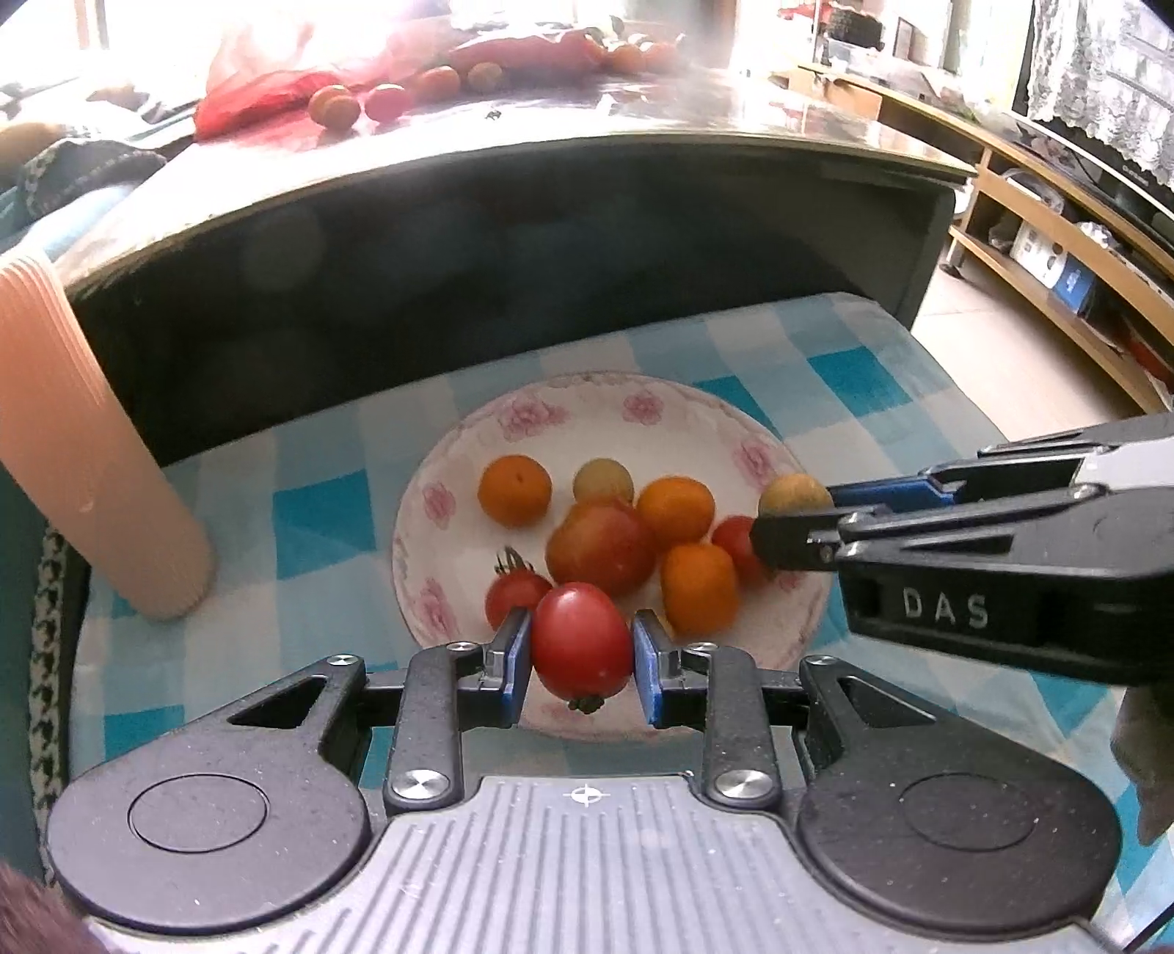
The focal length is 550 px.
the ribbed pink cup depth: 6.5 inches
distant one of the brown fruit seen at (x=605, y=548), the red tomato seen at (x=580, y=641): the brown fruit
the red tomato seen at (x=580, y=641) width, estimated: 1.1 inches
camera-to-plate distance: 11.0 inches
